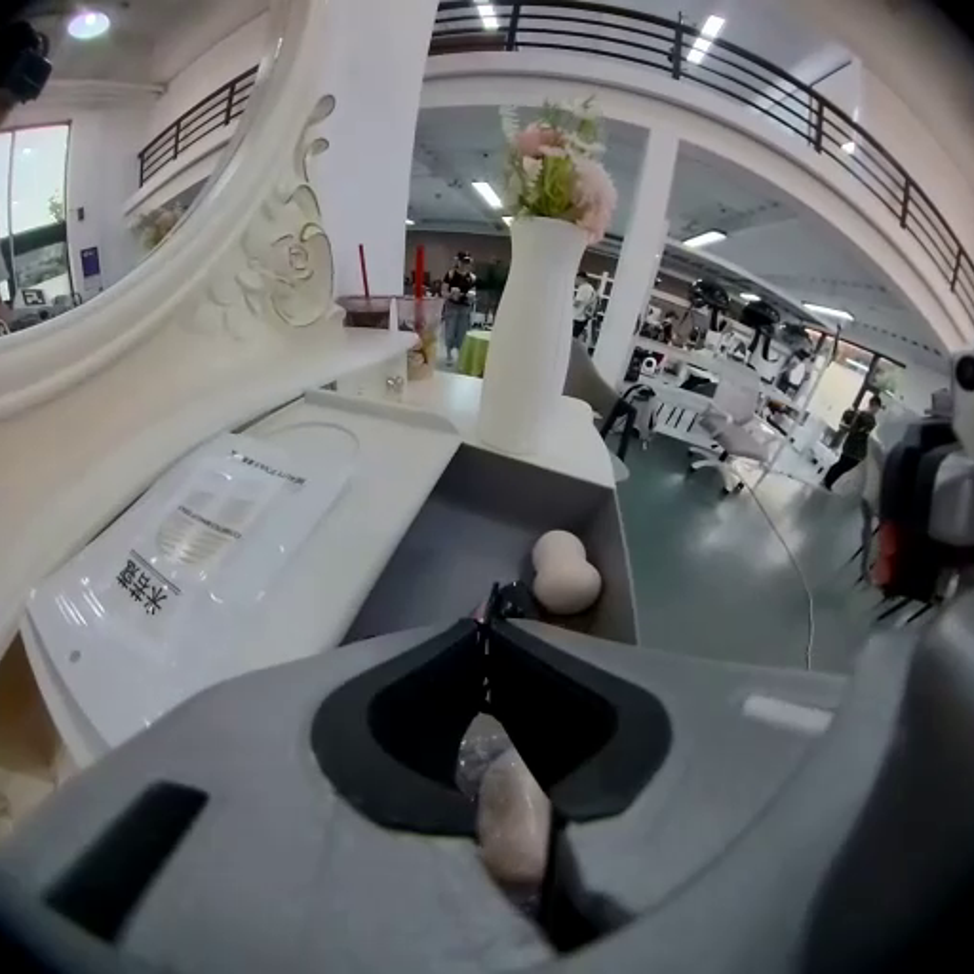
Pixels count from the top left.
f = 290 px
Prompt: What's the camera's distance to the beige makeup sponge? A rough figure will do.
Response: 0.16 metres.

Prompt: What's the camera's distance to the white packet? A rough figure will do.
Response: 0.11 metres.

Prompt: In this image, is the beige makeup sponge narrower than 0.06 metres?
Response: Yes.

Prompt: Give me the direct distance from the white packet at (225, 525) to the beige makeup sponge at (564, 573). A rough figure will do.
Response: 0.18 metres.

